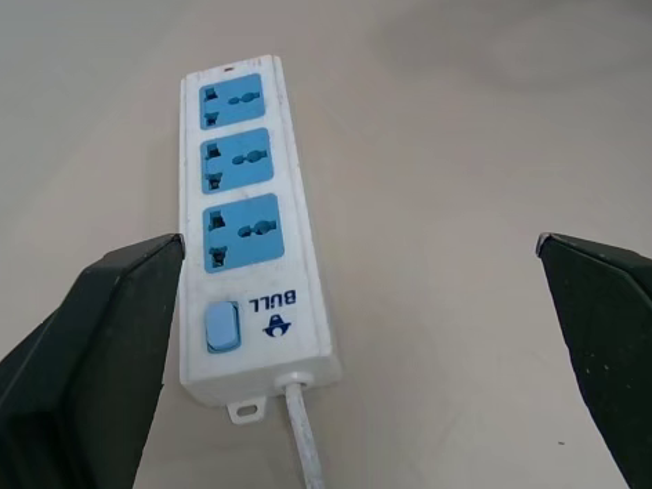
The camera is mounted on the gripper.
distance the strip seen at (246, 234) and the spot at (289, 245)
About 23 mm
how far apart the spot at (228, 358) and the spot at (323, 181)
About 117 mm
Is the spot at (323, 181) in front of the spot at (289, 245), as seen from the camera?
No
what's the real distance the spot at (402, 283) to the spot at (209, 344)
About 91 mm
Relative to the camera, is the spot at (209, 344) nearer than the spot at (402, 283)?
Yes
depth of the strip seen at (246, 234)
About 225 mm
